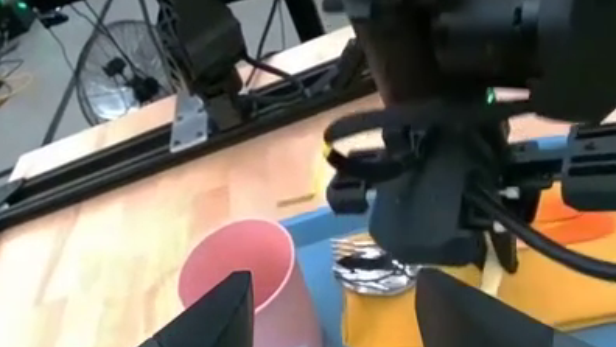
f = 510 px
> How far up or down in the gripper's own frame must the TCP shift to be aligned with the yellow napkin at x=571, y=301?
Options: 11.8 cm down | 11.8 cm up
11.8 cm down
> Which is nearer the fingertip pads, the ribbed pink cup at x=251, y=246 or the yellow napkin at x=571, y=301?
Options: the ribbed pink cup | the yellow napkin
the ribbed pink cup
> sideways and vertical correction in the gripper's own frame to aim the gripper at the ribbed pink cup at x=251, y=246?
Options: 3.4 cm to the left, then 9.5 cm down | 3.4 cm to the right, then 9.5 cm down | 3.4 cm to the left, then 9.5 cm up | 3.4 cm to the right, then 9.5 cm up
3.4 cm to the left, then 9.5 cm down
